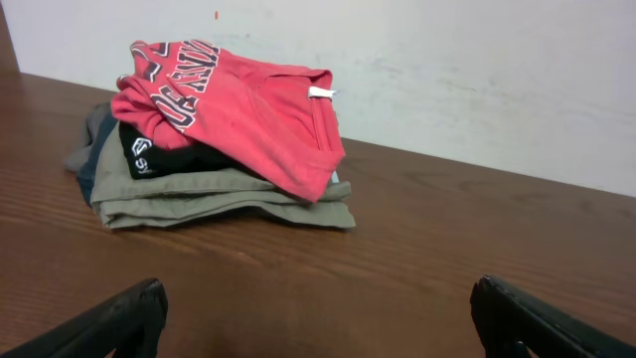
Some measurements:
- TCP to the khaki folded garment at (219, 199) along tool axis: 8 in
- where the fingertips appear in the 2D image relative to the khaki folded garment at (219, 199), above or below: Below
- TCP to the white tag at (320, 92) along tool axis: 12 in
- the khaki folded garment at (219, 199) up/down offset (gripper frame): Down by 3 in
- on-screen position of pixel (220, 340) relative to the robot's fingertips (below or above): Below
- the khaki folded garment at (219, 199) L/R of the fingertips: Left
